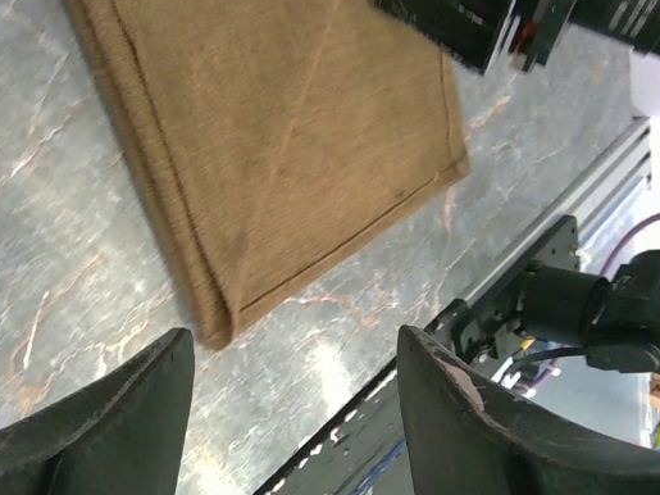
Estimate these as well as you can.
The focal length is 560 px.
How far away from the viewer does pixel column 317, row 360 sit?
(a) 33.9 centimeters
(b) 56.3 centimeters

a

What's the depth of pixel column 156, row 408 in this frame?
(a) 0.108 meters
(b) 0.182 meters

a

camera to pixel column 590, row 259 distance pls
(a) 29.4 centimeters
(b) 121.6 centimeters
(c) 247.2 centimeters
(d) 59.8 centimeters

d

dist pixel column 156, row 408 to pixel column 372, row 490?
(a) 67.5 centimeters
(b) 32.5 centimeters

b

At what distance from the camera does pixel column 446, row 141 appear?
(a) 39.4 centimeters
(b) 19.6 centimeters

a

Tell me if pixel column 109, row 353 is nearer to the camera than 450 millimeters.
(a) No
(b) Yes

b

